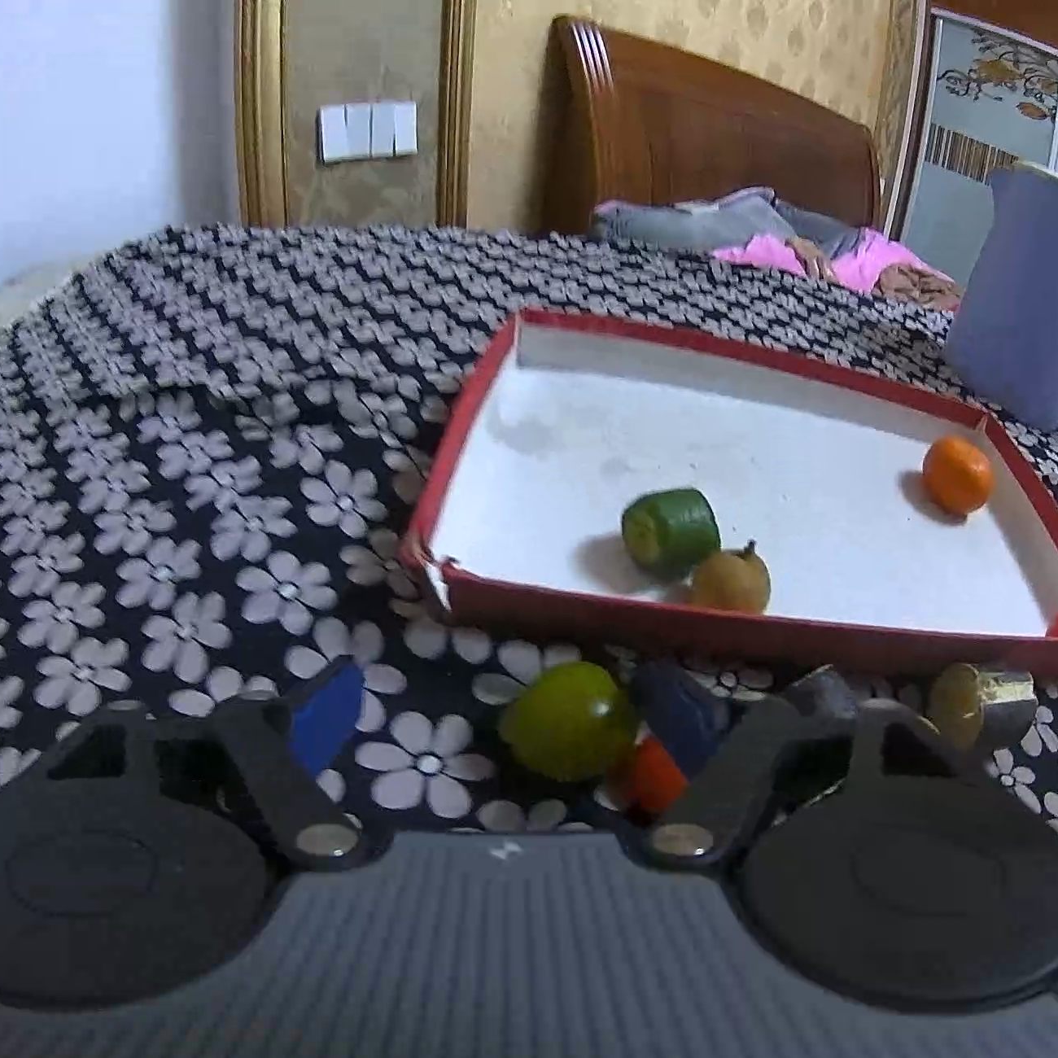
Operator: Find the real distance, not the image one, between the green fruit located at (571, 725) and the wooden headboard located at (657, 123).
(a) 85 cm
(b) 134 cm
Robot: (b)
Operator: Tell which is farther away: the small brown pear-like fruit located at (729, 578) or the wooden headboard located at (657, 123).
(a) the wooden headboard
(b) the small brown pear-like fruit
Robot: (a)
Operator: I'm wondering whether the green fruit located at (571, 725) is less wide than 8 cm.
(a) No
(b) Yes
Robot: (b)
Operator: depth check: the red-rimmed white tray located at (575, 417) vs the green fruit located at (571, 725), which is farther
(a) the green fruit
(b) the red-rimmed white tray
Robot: (b)
